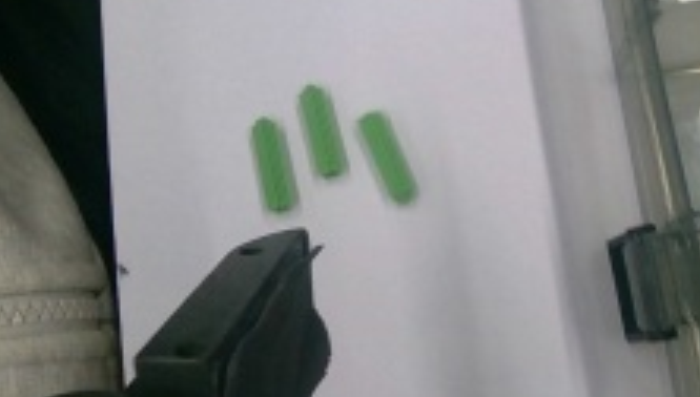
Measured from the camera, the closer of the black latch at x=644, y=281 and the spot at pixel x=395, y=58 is the black latch at x=644, y=281.
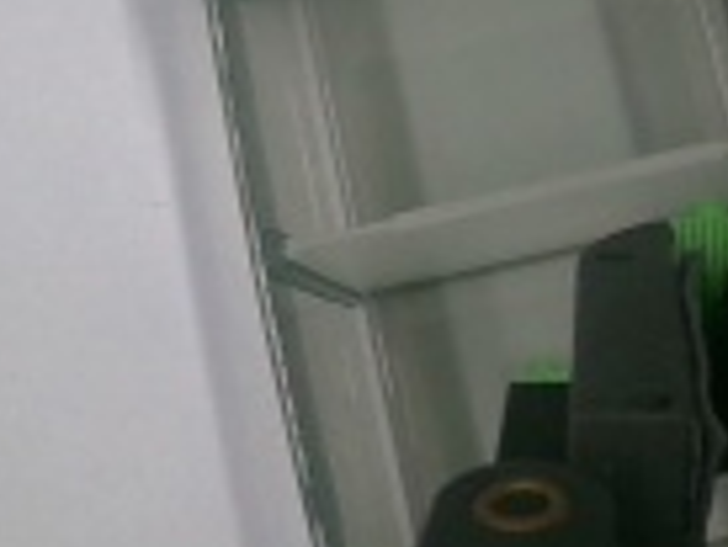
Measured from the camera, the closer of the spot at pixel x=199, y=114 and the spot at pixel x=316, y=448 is the spot at pixel x=316, y=448.
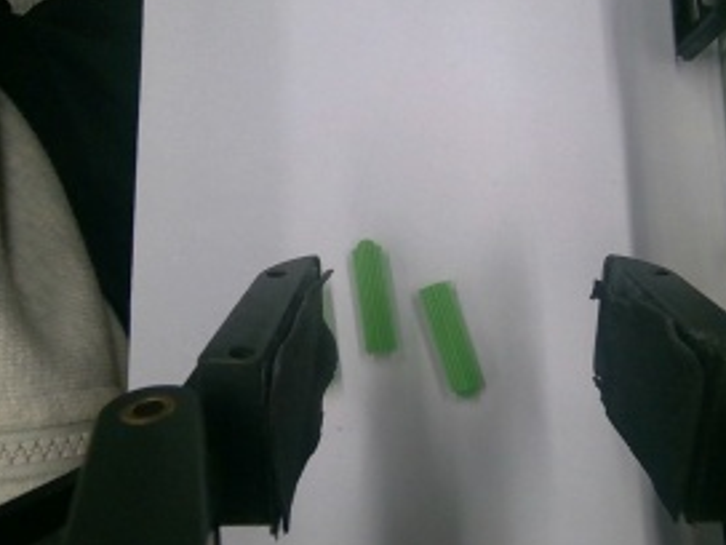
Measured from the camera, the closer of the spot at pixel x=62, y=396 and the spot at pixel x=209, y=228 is the spot at pixel x=209, y=228.
